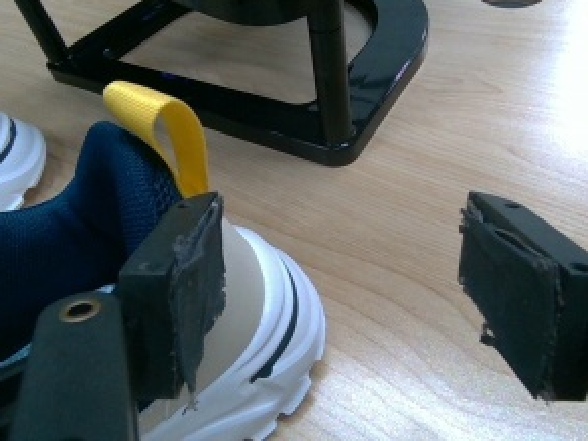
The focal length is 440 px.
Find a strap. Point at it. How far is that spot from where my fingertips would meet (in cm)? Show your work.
Where the fingertips would meet: at (338, 231), depth: about 11.2 cm
Strap: at (136, 104), depth: about 9.9 cm
Ahead = object depth - fingertip depth = 9.9 - 11.2 = -1.3 cm
Right of the fingertips: about -4.7 cm
Down from the fingertips: about -3.0 cm
Total distance = sqrt(ahead^2 + right^2 + down^2) = sqrt((-1.3)^2 + (-4.7)^2 + (-3.0)^2) = 5.7 cm
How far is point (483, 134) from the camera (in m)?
0.24
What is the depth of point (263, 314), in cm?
14.2
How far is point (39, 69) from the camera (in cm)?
36.4
